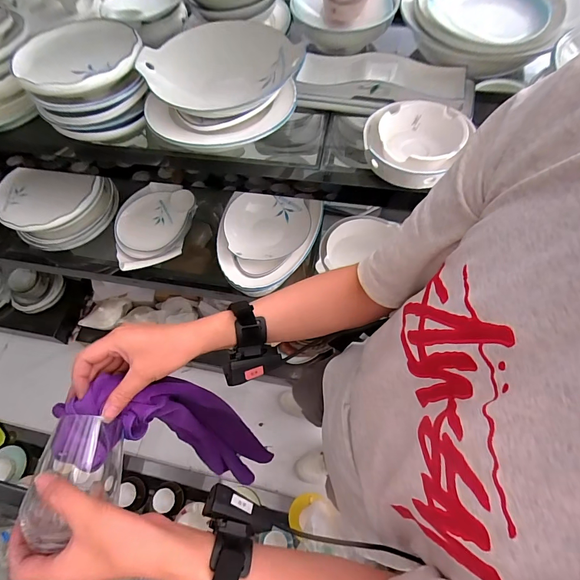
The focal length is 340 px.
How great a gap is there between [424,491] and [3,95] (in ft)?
3.455

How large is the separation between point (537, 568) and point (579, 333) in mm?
124

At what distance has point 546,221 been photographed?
0.219 metres

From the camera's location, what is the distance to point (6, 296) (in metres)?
1.466

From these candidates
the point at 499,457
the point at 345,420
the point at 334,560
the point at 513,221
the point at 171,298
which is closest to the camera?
the point at 499,457

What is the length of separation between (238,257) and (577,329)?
71.9 cm

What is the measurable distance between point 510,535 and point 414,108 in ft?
2.360

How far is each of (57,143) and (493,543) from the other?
1.051 meters

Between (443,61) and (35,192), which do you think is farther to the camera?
(35,192)

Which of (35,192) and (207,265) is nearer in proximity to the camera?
(35,192)

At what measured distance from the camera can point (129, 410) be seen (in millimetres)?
337

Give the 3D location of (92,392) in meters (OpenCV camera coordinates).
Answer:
(-0.195, 0.101, 0.316)

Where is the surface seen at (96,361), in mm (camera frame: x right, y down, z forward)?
(-196, 73, 327)

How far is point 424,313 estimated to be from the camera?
0.974ft

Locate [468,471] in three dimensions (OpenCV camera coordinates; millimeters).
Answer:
(115, 119, 216)

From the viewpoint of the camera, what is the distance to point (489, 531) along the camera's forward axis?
0.196 metres

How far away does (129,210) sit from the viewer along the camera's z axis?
0.983 meters

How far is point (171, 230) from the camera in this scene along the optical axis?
989 mm

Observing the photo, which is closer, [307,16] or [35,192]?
[307,16]

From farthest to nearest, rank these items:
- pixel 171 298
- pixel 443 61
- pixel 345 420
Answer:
pixel 171 298, pixel 443 61, pixel 345 420

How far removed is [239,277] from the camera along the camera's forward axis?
0.845m

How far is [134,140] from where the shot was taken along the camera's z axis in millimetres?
713

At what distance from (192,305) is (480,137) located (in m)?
1.231
